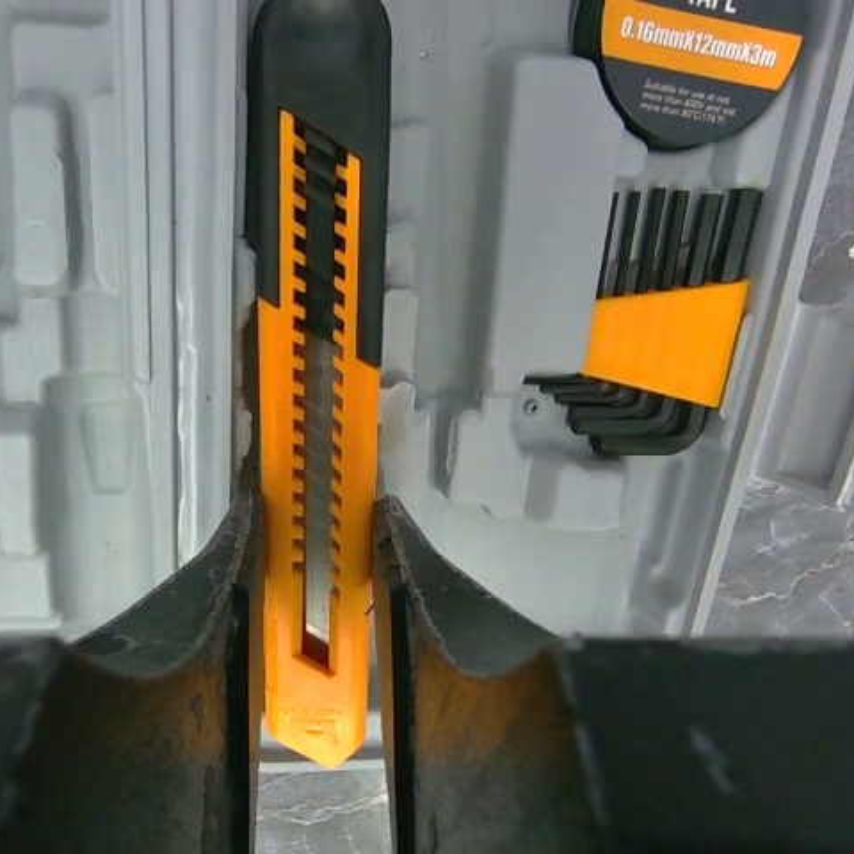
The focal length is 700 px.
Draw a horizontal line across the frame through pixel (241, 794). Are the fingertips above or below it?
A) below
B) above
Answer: B)
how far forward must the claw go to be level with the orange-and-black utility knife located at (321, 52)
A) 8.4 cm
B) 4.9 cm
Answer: B)
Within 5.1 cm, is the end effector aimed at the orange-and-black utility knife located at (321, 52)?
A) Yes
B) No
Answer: B)
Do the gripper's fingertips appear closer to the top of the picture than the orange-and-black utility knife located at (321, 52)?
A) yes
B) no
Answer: B)
